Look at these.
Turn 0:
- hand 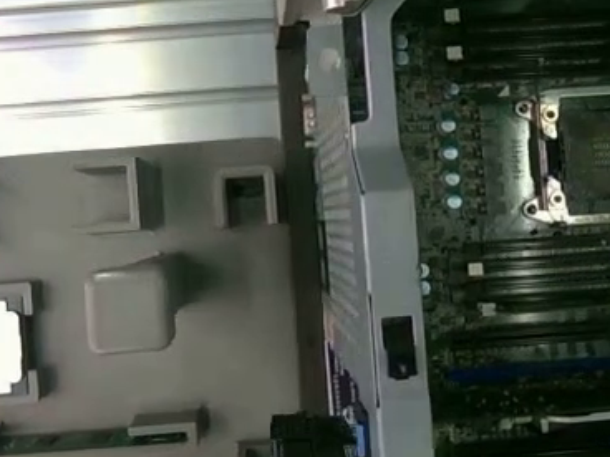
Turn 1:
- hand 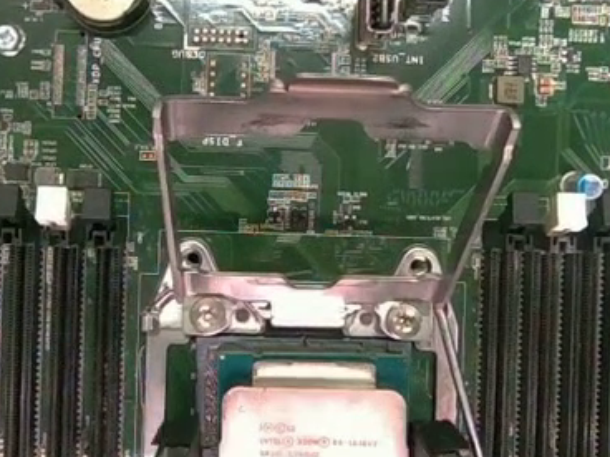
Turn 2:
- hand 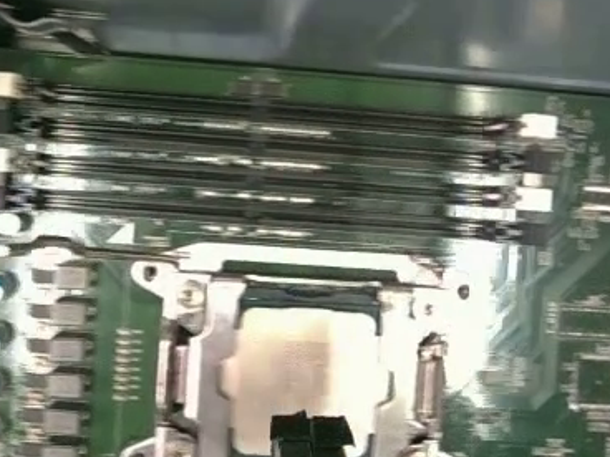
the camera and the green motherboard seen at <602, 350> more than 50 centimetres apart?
no
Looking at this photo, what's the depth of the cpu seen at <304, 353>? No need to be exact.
approx. 19 centimetres
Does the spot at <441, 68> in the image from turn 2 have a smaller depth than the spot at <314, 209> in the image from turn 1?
no
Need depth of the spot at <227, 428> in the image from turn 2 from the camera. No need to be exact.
approx. 19 centimetres
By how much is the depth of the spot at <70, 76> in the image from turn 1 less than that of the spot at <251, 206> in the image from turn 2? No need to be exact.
4 centimetres
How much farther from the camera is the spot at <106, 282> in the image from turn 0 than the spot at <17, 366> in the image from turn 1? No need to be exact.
7 centimetres
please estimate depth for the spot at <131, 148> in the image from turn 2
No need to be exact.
approx. 19 centimetres
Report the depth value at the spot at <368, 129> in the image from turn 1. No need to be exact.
approx. 16 centimetres
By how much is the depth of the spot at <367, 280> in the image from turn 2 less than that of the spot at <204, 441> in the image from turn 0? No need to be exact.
17 centimetres
